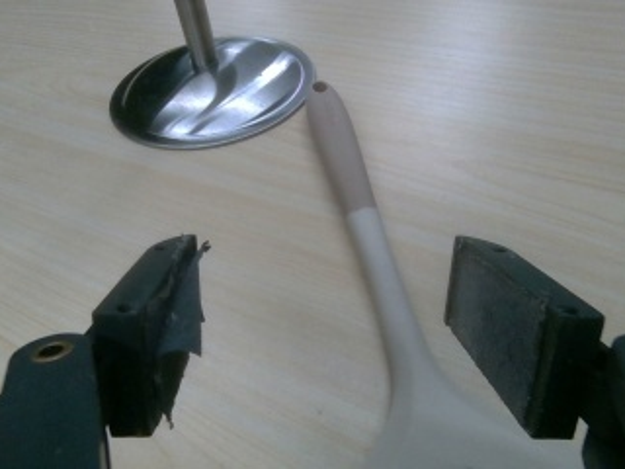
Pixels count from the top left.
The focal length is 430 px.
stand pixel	[208, 88]
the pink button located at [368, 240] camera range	Not found.
